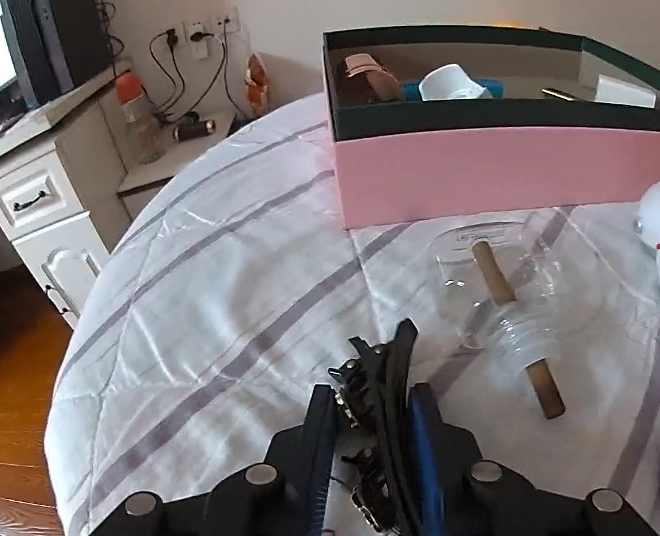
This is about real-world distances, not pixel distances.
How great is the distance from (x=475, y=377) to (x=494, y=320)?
2.6 centimetres

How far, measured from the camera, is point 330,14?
1.061 metres

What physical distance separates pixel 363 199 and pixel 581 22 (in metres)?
1.532

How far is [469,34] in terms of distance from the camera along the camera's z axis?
0.326 meters

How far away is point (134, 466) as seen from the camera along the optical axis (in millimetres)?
110

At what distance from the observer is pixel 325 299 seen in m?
0.155

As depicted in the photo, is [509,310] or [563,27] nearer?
[509,310]

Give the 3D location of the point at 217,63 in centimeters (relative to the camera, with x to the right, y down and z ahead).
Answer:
(-36.5, -64.5, 112.0)

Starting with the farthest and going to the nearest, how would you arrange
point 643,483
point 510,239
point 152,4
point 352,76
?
point 152,4, point 352,76, point 510,239, point 643,483

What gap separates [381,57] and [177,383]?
0.333m

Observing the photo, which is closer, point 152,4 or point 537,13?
point 152,4

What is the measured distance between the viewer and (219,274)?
0.174m

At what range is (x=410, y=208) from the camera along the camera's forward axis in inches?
7.24

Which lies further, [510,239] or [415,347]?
[510,239]

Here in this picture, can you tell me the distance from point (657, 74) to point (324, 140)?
28.9cm

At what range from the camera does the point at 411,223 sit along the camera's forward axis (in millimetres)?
186

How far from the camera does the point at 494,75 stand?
1.147 ft

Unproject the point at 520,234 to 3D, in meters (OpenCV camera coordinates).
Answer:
(0.087, -0.016, 0.170)

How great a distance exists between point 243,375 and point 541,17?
151.3 cm

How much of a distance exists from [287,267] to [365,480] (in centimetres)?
9.9

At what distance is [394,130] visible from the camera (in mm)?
161

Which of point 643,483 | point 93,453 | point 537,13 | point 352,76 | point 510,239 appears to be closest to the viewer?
point 643,483

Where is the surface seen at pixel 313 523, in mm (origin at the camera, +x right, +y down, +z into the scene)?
(-4, 50, 68)
